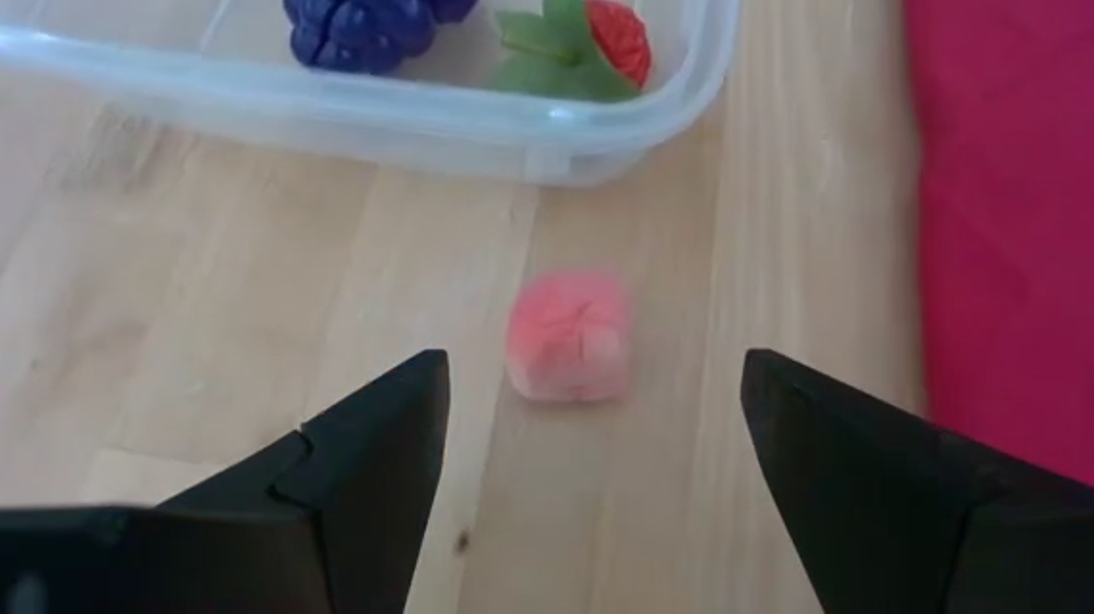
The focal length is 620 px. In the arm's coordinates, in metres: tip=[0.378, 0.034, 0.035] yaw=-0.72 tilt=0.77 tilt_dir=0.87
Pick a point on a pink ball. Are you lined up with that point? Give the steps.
Pink ball: at (567, 342)
Where the gripper would land, going straight down: (592, 424)
Gap right in the picture ≈ -0.006 m
Gap up in the picture ≈ 0.012 m
Picture right, in the arm's axes = (cos(yaw), sin(yaw)) = (cos(-0.72), sin(-0.72)) = (0.752, -0.659)
Picture up, in the arm's axes = (-sin(yaw), cos(yaw)) = (0.659, 0.752)
Move = gap right · picture right + gap up · picture up = -0.006 · (0.752, -0.659) + 0.012 · (0.659, 0.752) = (0.003, 0.013) m
Goal = tip + move = (0.378, 0.034) + (0.003, 0.013) = (0.381, 0.047) m
Length of the move = √(0.003² + 0.013²) = 0.013 m
Lined up (within 0.02 m)? 0.013 < 0.02, so yes
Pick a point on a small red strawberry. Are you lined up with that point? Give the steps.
Small red strawberry: at (618, 27)
Where the gripper would land, going straight down: (592, 424)
Gap right in the picture ≈ 0.009 m
Gap up in the picture ≈ 0.090 m
Picture right, in the arm's axes = (cos(yaw), sin(yaw)) = (cos(-0.72), sin(-0.72)) = (0.752, -0.659)
Picture up, in the arm's axes = (-sin(yaw), cos(yaw)) = (0.659, 0.752)
Move = gap right · picture right + gap up · picture up = 0.009 · (0.752, -0.659) + 0.090 · (0.659, 0.752) = (0.066, 0.062) m
Goal = tip + move = (0.378, 0.034) + (0.066, 0.062) = (0.444, 0.096) m
Length of the move = √(0.066² + 0.062²) = 0.091 m
Lined up (within 0.02 m)? 0.091 ≥ 0.02, so no
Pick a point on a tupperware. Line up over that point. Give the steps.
Tupperware: at (123, 6)
Where the gripper would land, going straight down: (592, 424)
Gap right in the picture ≈ -0.147 m
Gap up in the picture ≈ 0.134 m
Picture right, in the arm's axes = (cos(yaw), sin(yaw)) = (cos(-0.72), sin(-0.72)) = (0.752, -0.659)
Picture up, in the arm's axes = (-sin(yaw), cos(yaw)) = (0.659, 0.752)
Move = gap right · picture right + gap up · picture up = -0.147 · (0.752, -0.659) + 0.134 · (0.659, 0.752) = (-0.022, 0.198) m
Goal = tip + move = (0.378, 0.034) + (-0.022, 0.198) = (0.356, 0.232) m
Length of the move = √((-0.022)² + 0.198²) = 0.199 m
Lined up before the move (within 0.02 m)? 0.199 ≥ 0.02, so no
